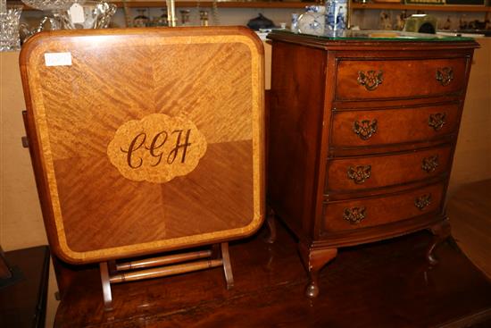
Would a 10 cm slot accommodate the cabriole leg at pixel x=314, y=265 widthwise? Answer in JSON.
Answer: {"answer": true}
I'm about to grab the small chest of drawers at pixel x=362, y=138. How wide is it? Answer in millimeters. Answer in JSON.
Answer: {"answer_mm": 501}
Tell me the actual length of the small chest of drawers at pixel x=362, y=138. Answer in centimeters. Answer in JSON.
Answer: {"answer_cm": 71.5}
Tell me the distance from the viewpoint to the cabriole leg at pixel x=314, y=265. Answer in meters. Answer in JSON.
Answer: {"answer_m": 1.696}
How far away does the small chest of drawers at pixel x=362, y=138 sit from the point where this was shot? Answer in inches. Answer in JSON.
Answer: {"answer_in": 63.6}
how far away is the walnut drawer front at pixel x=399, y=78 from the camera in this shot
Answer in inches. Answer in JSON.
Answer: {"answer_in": 62.5}
